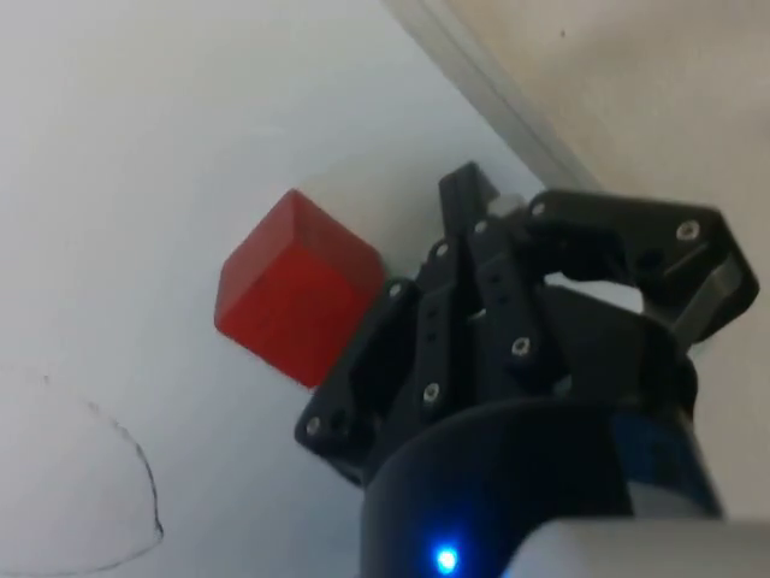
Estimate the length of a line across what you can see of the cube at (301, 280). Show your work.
Actual size ≈ 6.5 cm
Endpoints: (253, 353), (339, 224)
Size in pixels = √((339 − 253)² + (353 − 224)²) = 155 px
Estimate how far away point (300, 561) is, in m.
0.43
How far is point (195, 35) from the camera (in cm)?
26.9
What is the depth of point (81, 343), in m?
0.33
